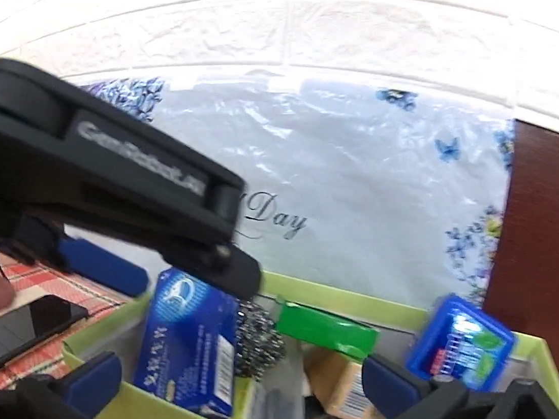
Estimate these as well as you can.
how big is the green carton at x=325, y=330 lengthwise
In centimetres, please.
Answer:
7.0 centimetres
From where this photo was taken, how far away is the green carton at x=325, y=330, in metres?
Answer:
0.250 metres
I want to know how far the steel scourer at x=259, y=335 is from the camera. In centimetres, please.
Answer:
25.7 centimetres
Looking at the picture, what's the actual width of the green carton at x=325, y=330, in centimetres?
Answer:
2.4 centimetres
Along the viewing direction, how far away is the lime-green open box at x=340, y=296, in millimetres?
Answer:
311 millimetres
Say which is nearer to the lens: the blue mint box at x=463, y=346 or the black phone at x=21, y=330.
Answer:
the blue mint box
